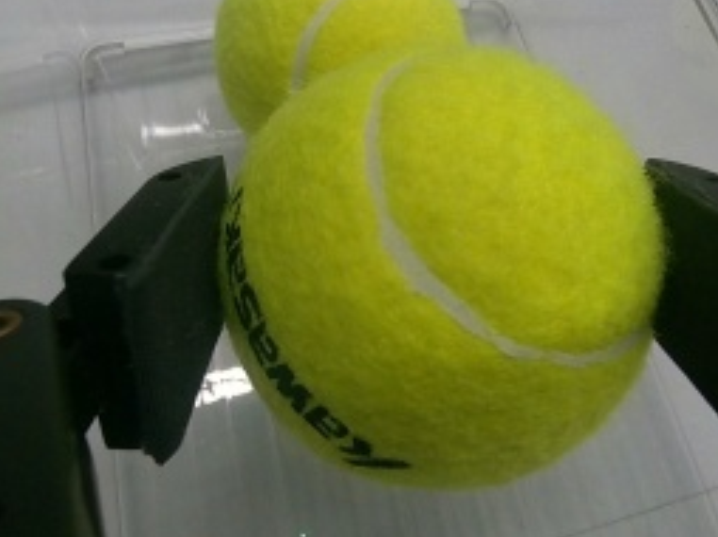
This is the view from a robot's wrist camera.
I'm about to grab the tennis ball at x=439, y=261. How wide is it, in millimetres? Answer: 66 millimetres.
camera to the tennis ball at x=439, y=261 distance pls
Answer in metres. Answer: 0.076 metres.
